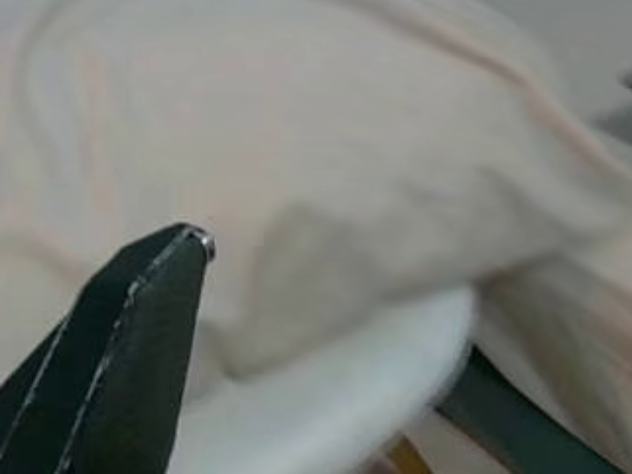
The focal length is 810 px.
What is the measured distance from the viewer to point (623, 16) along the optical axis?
76.9 cm

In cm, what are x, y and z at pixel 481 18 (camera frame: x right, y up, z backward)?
(12.4, 16.5, -58.3)

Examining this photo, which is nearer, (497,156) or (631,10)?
(497,156)

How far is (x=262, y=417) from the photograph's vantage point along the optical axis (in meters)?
0.52

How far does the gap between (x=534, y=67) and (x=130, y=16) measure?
28.8cm

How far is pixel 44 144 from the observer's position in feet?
1.59

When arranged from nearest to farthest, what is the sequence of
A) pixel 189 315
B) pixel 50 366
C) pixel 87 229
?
pixel 50 366, pixel 189 315, pixel 87 229

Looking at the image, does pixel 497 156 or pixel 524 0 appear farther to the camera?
pixel 524 0

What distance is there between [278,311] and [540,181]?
0.20m

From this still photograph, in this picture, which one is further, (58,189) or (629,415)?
(629,415)

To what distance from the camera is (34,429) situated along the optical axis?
7.5 cm

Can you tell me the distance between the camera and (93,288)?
93 millimetres

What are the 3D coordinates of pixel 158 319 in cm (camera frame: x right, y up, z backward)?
(-1.8, -0.9, -9.5)

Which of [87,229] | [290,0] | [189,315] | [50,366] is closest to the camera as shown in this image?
[50,366]

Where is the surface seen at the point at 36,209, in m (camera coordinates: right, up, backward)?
(-0.157, 0.017, -0.469)

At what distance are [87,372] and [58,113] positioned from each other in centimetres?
44.6

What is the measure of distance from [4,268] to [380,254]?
0.22 metres

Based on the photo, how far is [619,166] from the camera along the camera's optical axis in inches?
21.87

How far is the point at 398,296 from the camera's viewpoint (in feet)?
1.77

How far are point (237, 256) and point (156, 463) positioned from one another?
384 millimetres

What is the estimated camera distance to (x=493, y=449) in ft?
3.05

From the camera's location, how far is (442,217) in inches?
20.45
